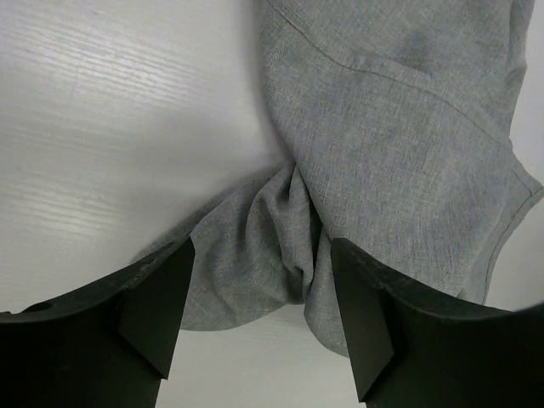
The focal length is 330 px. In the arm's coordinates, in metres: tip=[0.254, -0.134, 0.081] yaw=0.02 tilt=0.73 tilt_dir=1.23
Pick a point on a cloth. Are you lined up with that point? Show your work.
Cloth: at (392, 95)
Spot straight below the gripper: (236, 216)
Error right in the picture ≈ 0.097 m
Error up in the picture ≈ 0.072 m
Picture right, in the arm's axes = (cos(yaw), sin(yaw)) = (cos(0.02), sin(0.02)) = (1.000, 0.020)
Picture up, in the arm's axes = (-sin(yaw), cos(yaw)) = (-0.020, 1.000)
Move = error right * picture right + error up * picture up = 0.097 * (1.000, 0.020) + 0.072 * (-0.020, 1.000) = (0.096, 0.074) m
Goal = tip + move = (0.254, -0.134) + (0.096, 0.074) = (0.350, -0.060) m
Distance to move = sqrt(0.096^2 + 0.074^2) = 0.121 m
Lined up (within 0.02 m)? 0.121 >= 0.02, so no
